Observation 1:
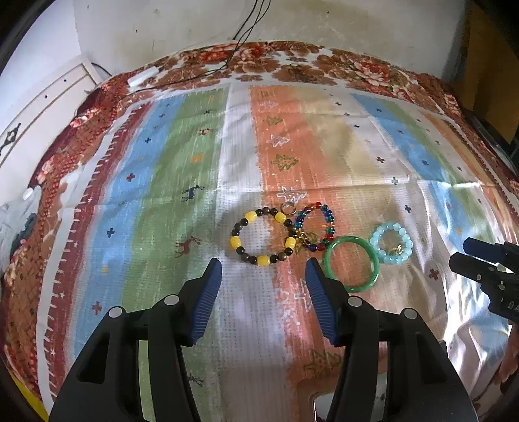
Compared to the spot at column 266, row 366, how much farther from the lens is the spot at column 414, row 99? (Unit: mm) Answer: 437mm.
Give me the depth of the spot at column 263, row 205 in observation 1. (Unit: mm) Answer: 267mm.
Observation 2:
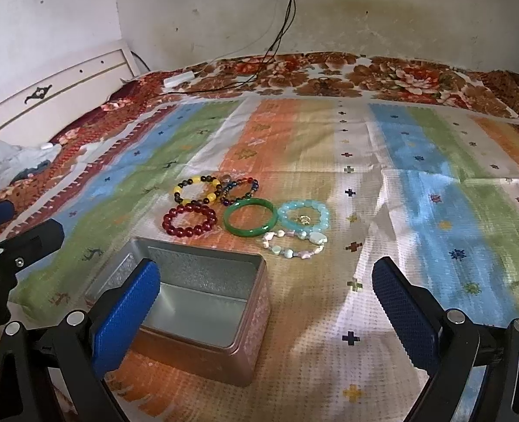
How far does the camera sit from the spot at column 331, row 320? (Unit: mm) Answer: 223mm.
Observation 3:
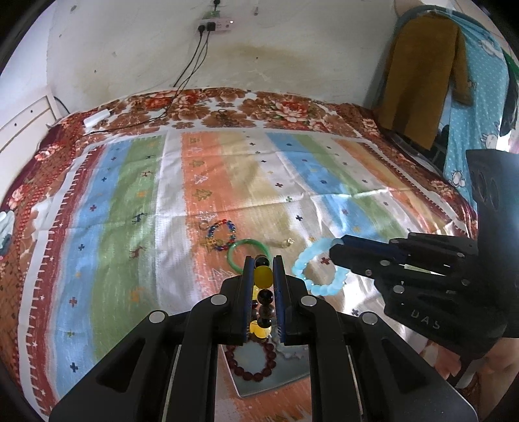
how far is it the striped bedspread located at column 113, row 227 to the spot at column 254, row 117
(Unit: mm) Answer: 739mm.
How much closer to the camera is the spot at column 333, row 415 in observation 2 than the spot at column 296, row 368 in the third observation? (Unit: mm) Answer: 64mm.
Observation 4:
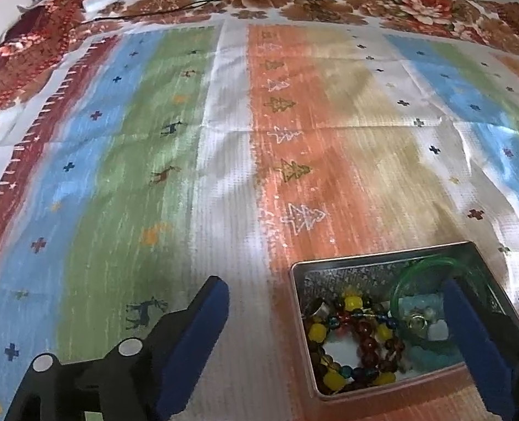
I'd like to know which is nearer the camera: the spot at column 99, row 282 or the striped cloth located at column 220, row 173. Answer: The spot at column 99, row 282.
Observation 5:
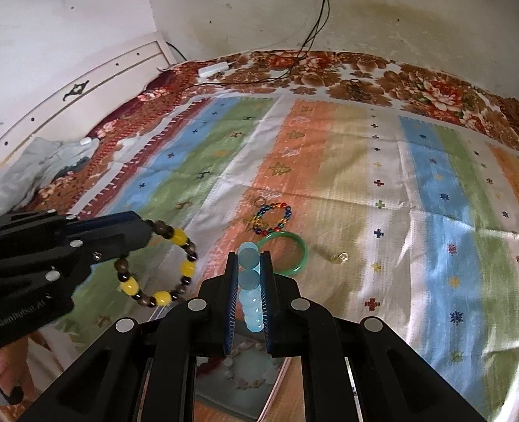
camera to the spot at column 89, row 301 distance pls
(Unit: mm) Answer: 277mm.
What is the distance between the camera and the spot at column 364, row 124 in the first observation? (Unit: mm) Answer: 397mm.
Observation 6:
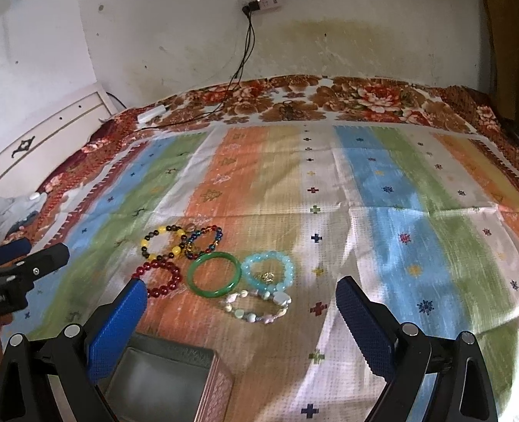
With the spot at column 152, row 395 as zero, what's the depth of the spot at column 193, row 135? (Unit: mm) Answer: 551mm.
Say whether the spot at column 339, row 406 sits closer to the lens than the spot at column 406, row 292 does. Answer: Yes.
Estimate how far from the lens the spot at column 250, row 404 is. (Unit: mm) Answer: 166mm.
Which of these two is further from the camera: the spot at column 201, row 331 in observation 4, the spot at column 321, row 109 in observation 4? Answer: The spot at column 321, row 109 in observation 4.
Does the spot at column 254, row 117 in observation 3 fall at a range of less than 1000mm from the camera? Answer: Yes.
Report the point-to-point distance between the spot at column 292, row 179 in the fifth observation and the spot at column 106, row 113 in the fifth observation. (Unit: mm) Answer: 897mm.
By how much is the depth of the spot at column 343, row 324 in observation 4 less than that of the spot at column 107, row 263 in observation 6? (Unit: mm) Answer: 93mm.
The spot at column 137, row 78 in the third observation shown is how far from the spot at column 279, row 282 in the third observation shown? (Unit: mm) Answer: 1124mm.
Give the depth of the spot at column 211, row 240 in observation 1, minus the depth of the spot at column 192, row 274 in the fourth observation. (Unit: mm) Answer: -37mm.
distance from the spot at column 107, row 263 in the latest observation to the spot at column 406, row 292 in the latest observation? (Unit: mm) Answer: 447mm.
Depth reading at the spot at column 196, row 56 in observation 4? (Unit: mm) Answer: 562mm.
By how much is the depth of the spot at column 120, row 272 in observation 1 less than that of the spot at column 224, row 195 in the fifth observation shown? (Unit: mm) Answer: 214mm.
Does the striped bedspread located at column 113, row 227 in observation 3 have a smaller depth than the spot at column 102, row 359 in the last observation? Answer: No.
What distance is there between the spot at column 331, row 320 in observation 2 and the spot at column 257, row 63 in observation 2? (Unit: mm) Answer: 1080mm.
